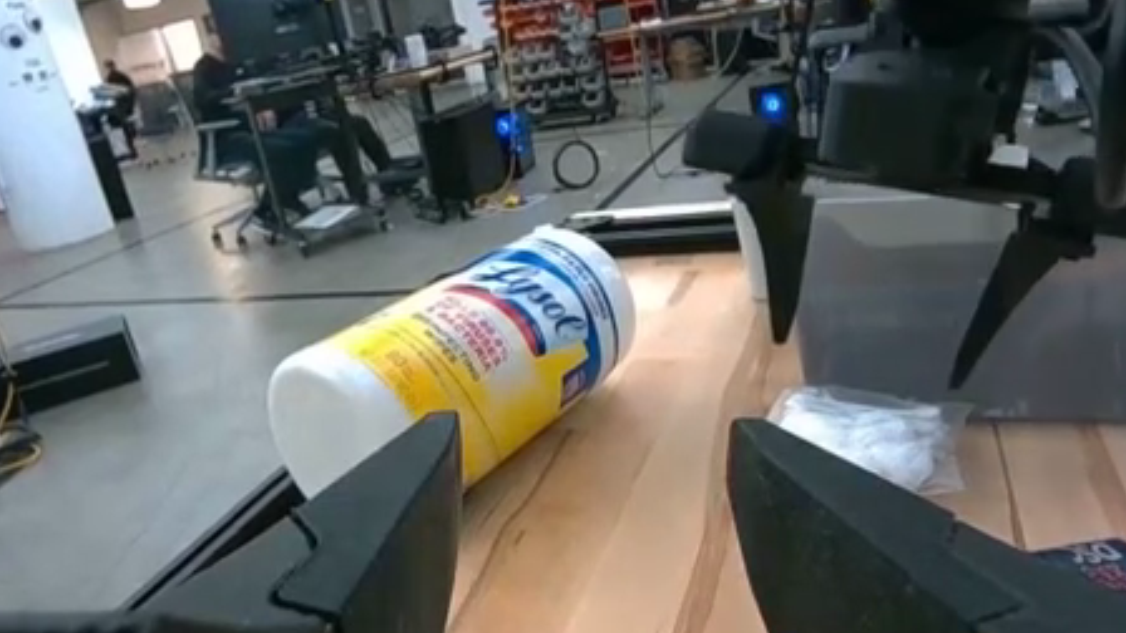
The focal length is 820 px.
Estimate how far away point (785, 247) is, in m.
0.37
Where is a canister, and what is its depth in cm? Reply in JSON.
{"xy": [466, 362], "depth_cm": 42.7}
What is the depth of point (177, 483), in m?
2.32
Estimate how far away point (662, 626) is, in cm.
36.3
